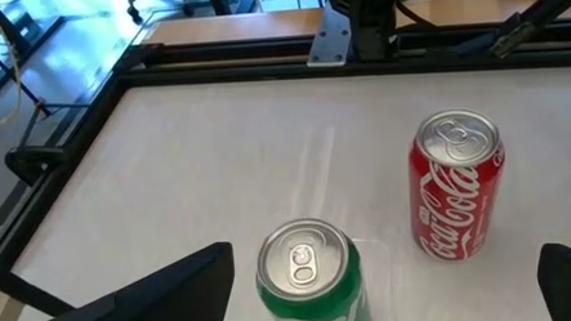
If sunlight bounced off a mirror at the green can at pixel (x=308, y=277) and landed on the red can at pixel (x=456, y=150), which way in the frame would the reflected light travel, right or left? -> right
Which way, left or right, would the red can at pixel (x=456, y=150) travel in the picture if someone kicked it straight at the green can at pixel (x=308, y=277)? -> left
